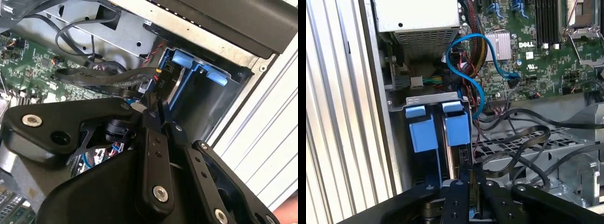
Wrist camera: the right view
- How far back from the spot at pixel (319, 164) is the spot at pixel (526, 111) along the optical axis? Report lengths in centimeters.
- 5.9 centimeters.
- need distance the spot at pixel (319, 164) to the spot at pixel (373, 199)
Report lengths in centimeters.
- 9.8 centimeters.
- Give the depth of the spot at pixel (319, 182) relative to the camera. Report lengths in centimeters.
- 27.9 centimeters.
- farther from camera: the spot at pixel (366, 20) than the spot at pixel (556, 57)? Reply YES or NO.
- NO.
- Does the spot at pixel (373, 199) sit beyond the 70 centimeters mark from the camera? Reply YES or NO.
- NO.
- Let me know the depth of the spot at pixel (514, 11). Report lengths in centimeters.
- 29.7 centimeters.
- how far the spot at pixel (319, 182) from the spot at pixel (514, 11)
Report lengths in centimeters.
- 40.7 centimeters.
